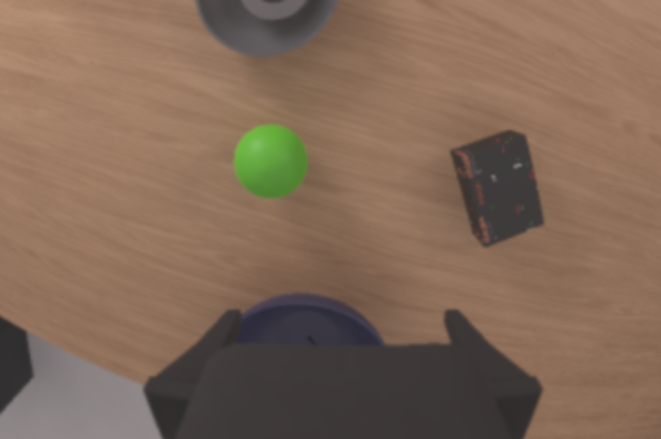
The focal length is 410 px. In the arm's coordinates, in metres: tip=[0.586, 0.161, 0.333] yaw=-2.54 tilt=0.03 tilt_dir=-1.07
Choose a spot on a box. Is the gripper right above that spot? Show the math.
Box: at (499, 186)
Where the gripper would land: (342, 164)
Gap right in the image ≈ 0.133 m
Gap up in the image ≈ -0.010 m
Image right, in the arm's axes = (cos(yaw), sin(yaw)) = (cos(-2.54), sin(-2.54)) = (-0.824, -0.566)
Image up, in the arm's axes = (-sin(yaw), cos(yaw)) = (0.566, -0.824)
Move = gap right * image right + gap up * image up = 0.133 * (-0.824, -0.566) + (-0.010) * (0.566, -0.824) = (-0.115, -0.067) m
Target = tip + move = (0.586, 0.161) + (-0.115, -0.067) = (0.471, 0.094) m
Length of the move = sqrt((-0.115)^2 + (-0.067)^2) = 0.133 m
Lined up (within 0.02 m)? 0.133 >= 0.02, so no
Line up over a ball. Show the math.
Ball: at (270, 161)
Where the gripper would land: (342, 164)
Gap right in the image ≈ -0.054 m
Gap up in the image ≈ 0.015 m
Image right, in the arm's axes = (cos(yaw), sin(yaw)) = (cos(-2.54), sin(-2.54)) = (-0.824, -0.566)
Image up, in the arm's axes = (-sin(yaw), cos(yaw)) = (0.566, -0.824)
Move = gap right * image right + gap up * image up = -0.054 * (-0.824, -0.566) + 0.015 * (0.566, -0.824) = (0.053, 0.018) m
Target = tip + move = (0.586, 0.161) + (0.053, 0.018) = (0.639, 0.179) m
Length of the move = sqrt(0.053^2 + 0.018^2) = 0.056 m
Lined up before the move (within 0.02 m)? 0.056 >= 0.02, so no
